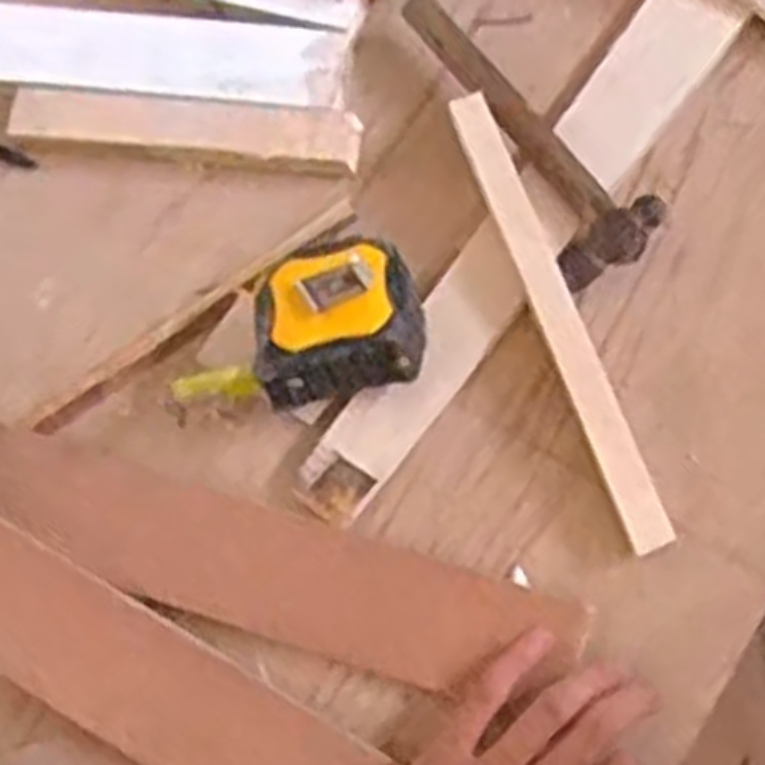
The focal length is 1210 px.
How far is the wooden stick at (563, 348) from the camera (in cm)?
61.1
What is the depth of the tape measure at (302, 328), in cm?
61.5
